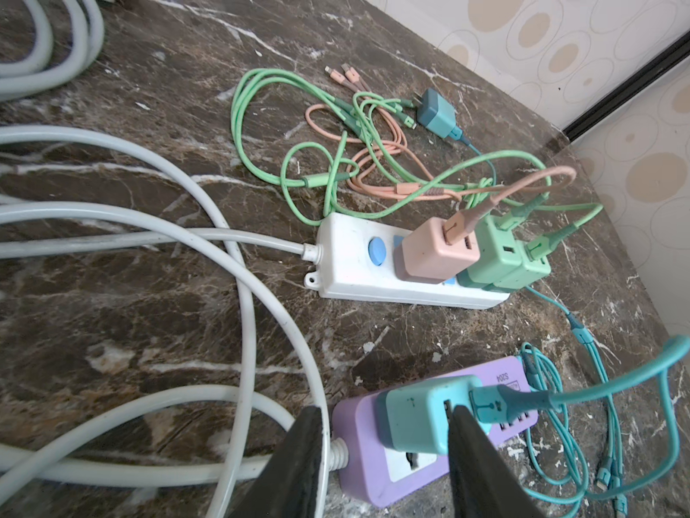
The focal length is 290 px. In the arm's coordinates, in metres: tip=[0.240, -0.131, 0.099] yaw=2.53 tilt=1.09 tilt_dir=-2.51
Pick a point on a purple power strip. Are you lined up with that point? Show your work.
Purple power strip: at (368, 484)
Where the gripper would land if lowered straight down: (293, 434)
Error right in the image ≈ 0.032 m
Error up in the image ≈ -0.021 m
Image right, in the arm's axes = (cos(yaw), sin(yaw)) = (cos(2.53), sin(2.53)) = (-0.819, 0.574)
Image up, in the arm's axes = (-sin(yaw), cos(yaw)) = (-0.574, -0.819)
Move = error right · image right + error up · image up = 0.032 · (-0.819, 0.574) + (-0.021) · (-0.574, -0.819) = (-0.014, 0.036) m
New position = tip + move = (0.240, -0.131) + (-0.014, 0.036) = (0.226, -0.095) m
Distance to move = √((-0.014)² + 0.036²) = 0.039 m
Lined up (within 0.02 m)? 0.039 ≥ 0.02, so no
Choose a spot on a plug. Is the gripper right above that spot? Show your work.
Plug: at (414, 409)
Where the gripper would land if lowered straight down: (293, 434)
Error right in the image ≈ 0.035 m
Error up in the image ≈ 0.009 m
Image right, in the arm's axes = (cos(yaw), sin(yaw)) = (cos(2.53), sin(2.53)) = (-0.819, 0.574)
Image up, in the arm's axes = (-sin(yaw), cos(yaw)) = (-0.574, -0.819)
Move = error right · image right + error up · image up = 0.035 · (-0.819, 0.574) + 0.009 · (-0.574, -0.819) = (-0.034, 0.013) m
New position = tip + move = (0.240, -0.131) + (-0.034, 0.013) = (0.206, -0.118) m
Distance to move = √((-0.034)² + 0.013²) = 0.036 m
Lined up (within 0.02 m)? 0.036 ≥ 0.02, so no
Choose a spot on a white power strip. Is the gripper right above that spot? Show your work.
White power strip: at (350, 277)
Where the gripper would land if lowered straight down: (293, 434)
Error right in the image ≈ 0.016 m
Error up in the image ≈ 0.083 m
Image right, in the arm's axes = (cos(yaw), sin(yaw)) = (cos(2.53), sin(2.53)) = (-0.819, 0.574)
Image up, in the arm's axes = (-sin(yaw), cos(yaw)) = (-0.574, -0.819)
Move = error right · image right + error up · image up = 0.016 · (-0.819, 0.574) + 0.083 · (-0.574, -0.819) = (-0.061, -0.059) m
New position = tip + move = (0.240, -0.131) + (-0.061, -0.059) = (0.179, -0.190) m
Distance to move = √((-0.061)² + (-0.059)²) = 0.085 m
Lined up (within 0.02 m)? 0.085 ≥ 0.02, so no
